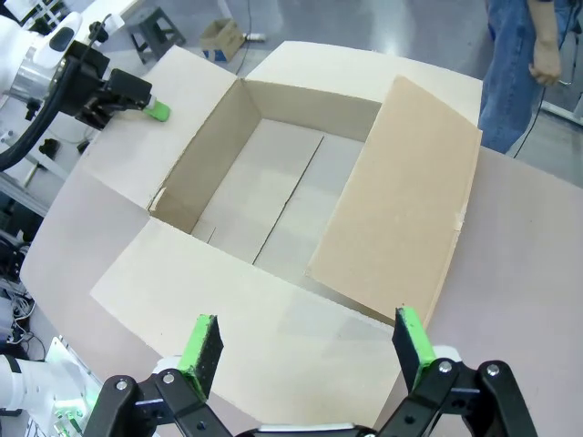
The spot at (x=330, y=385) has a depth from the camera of 26.2 centimetres.
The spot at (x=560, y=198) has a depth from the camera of 33.0 centimetres.
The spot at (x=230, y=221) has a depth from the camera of 50.9 centimetres.
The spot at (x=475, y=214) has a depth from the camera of 37.2 centimetres.
